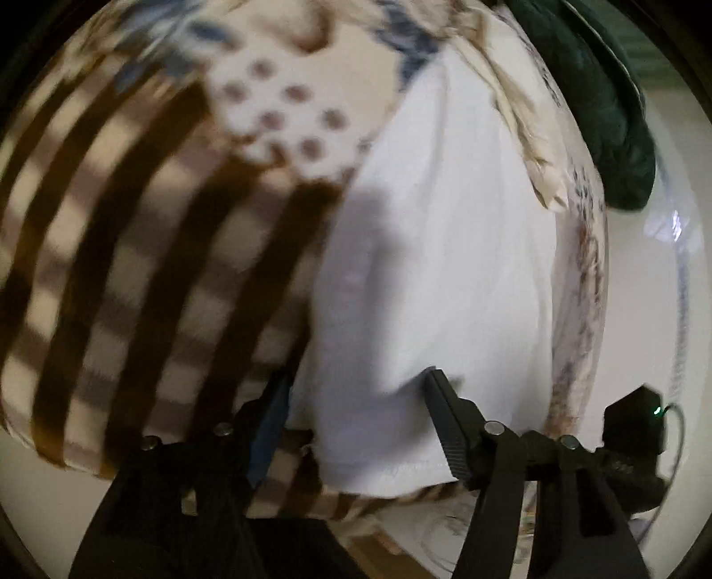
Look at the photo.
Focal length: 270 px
Q1. I want to know how far the white garment near x=435, y=275 is from the camera. Answer in a sentence. Not visible? Then just say absent.
A1. From the lens, the white garment near x=435, y=275 is about 0.119m away.

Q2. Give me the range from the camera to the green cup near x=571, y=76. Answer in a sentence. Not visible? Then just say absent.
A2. absent

Q3. Which object, the spot at x=491, y=98 or the patterned blanket near x=133, y=266, has more distance to the camera? Answer in a sentence. Not visible? Then just say absent.
A3. Of the two, the spot at x=491, y=98 and the patterned blanket near x=133, y=266, the farther is the spot at x=491, y=98.

Q4. is the spot at x=299, y=501 nearer to camera compared to the spot at x=532, y=317
A4. yes

